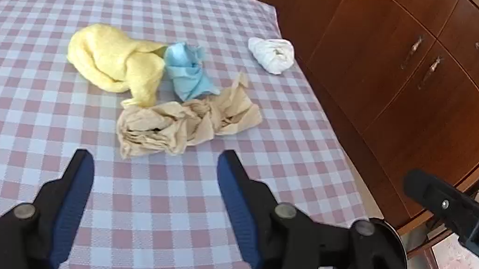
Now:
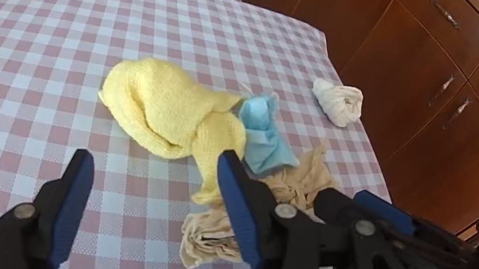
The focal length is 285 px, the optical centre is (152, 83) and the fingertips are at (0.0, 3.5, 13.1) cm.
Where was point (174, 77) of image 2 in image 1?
[112, 33]
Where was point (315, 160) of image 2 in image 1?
[235, 90]
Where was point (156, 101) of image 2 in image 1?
[99, 48]
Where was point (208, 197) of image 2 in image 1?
[134, 102]
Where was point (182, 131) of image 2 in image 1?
[116, 65]
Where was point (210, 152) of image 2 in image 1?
[136, 76]
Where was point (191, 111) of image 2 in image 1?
[121, 51]
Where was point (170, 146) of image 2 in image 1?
[113, 81]
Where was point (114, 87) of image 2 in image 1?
[73, 46]
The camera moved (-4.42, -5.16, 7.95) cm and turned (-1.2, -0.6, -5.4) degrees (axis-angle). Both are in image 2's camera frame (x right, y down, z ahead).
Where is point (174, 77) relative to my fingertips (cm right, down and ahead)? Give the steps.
Same point in image 1: (112, 33)
Lens distortion: small
With the camera's turn undone = (112, 33) rotated by (1.2, 0.6, 5.4) degrees = (120, 23)
Disparity in x = 120 - 174 = -54 px
Pixels from centre = 120 - 152 = -32 px
Depth = (focal length * move right - pixels from centre * move ahead) / disparity = (285 * (-4.42) - (-32) * 7.95) / (-54) = (-1259.7 - (-254.4)) / (-54) = -1005.3 / (-54) = 18.6 cm
Right of the camera = (x - centre x) * depth / focal length = (174 - 152) * 18.6 / 285 = 1.4 cm
Down from the camera = (y - centre y) * depth / focal length = (77 - 83) * 18.6 / 285 = -0.4 cm
From the fingertips = (right, down, depth) - fingertips = (1.4, -0.4, 18.6) - (0.0, 3.5, 13.1) = (1.4, -3.9, 5.5) cm
Between the fingers? no
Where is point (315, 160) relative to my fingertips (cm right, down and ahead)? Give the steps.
Same point in image 1: (235, 90)
Lens distortion: too large to triangulate
Depth ≈ 19.2 cm
Right of the camera ≈ 12.8 cm
Down from the camera ≈ 6.1 cm
From the fingertips = (right, down, depth) - fingertips = (12.8, 6.1, 19.2) - (0.0, 3.5, 13.1) = (12.8, 2.6, 6.1) cm
Between the fingers? no
